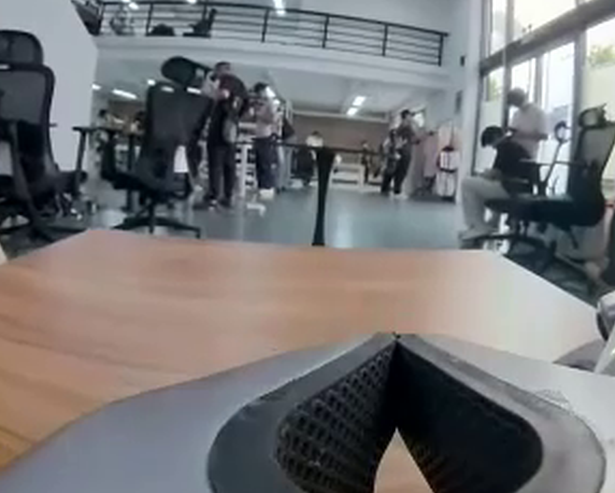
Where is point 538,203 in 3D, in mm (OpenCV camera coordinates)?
(1529, -236, 1801)

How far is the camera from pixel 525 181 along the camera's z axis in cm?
205.7

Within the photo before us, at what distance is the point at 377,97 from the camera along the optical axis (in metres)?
5.738

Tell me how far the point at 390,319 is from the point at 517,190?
90.16 inches

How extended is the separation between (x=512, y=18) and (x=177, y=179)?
5.231 meters

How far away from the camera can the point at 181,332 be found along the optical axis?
1.287 feet

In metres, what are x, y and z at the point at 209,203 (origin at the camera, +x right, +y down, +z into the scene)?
(-1.049, -0.434, 3.496)

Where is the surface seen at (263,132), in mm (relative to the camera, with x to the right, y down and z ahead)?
(-664, -1577, 4447)

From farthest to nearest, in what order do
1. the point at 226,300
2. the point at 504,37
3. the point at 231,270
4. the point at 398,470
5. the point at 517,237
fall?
the point at 504,37 > the point at 517,237 > the point at 231,270 > the point at 226,300 > the point at 398,470

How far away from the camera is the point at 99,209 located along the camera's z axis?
2885 millimetres

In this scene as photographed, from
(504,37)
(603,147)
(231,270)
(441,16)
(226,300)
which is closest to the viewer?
(226,300)

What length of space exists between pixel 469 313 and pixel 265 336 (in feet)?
0.974

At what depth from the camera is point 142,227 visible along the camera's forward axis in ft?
6.970

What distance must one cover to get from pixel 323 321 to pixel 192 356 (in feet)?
0.552

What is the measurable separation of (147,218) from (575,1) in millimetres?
4853

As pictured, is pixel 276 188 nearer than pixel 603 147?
No

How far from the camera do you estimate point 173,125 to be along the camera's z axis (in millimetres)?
1848

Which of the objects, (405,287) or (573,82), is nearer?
(405,287)

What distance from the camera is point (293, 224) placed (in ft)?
10.490

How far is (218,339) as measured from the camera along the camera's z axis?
38.8 cm

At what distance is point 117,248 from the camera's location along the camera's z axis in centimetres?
64.3

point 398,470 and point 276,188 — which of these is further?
point 276,188

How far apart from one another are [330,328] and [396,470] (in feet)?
0.709
